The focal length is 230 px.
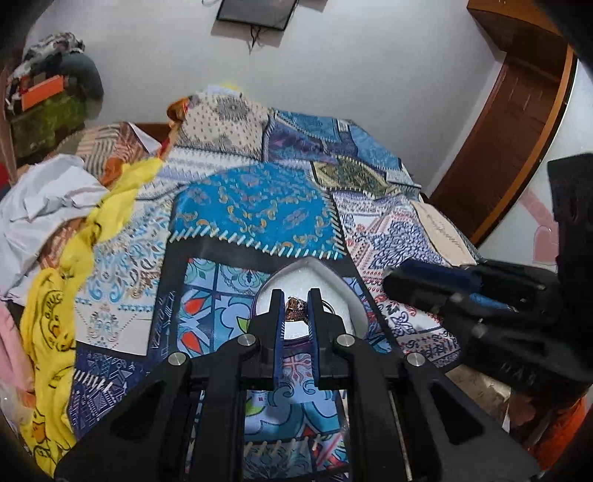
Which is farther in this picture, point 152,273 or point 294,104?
point 294,104

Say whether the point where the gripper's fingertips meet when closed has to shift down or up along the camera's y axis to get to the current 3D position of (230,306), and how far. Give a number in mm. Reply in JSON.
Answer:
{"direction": "down", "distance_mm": 26}

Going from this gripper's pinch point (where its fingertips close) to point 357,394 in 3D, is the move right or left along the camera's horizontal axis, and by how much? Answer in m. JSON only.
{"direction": "right", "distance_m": 0.018}

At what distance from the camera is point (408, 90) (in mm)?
1314

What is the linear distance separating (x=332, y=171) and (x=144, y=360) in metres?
0.486

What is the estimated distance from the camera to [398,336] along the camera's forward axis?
177mm

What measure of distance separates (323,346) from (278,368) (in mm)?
19

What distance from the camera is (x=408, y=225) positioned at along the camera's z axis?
0.313m

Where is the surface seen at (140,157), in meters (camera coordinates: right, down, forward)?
(-0.596, -0.310, 0.676)

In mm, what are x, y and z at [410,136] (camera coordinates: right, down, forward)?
(970, -877, 1647)

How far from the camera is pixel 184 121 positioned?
472mm

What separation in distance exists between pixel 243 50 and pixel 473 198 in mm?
2118

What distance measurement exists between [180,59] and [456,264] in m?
1.564

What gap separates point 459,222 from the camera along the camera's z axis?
1.702 m

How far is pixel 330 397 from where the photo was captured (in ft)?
0.491

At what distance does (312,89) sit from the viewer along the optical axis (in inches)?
49.27

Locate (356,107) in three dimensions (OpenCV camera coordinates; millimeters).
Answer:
(423, -940, 1400)

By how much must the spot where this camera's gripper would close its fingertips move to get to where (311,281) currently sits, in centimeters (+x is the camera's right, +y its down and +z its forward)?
(1.4, 0.7, 8.9)

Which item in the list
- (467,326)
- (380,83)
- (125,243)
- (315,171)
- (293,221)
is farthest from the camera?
(380,83)

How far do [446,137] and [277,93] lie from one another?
1623mm

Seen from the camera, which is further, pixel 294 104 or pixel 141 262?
pixel 294 104

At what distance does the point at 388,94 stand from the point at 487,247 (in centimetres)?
125.8

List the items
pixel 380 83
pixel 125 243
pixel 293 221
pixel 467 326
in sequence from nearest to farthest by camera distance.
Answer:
pixel 467 326 < pixel 125 243 < pixel 293 221 < pixel 380 83

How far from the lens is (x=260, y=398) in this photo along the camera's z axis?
5.49 inches

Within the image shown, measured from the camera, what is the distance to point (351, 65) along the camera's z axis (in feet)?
3.765

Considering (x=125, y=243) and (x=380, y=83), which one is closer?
(x=125, y=243)

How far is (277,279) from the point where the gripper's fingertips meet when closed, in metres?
0.077
